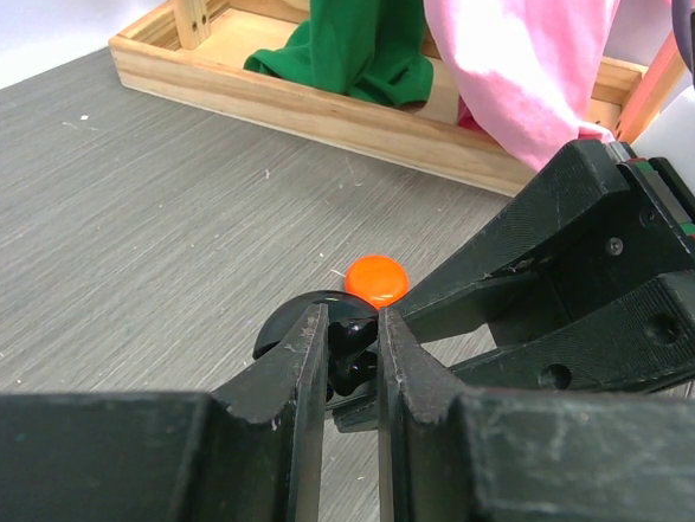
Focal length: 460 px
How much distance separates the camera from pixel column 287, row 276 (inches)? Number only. 14.8
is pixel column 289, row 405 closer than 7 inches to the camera Yes.
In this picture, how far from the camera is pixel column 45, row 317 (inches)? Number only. 13.3
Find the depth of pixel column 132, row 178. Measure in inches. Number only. 17.1
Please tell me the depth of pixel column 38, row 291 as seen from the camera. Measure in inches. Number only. 13.8
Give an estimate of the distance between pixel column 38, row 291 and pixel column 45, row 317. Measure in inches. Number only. 1.0
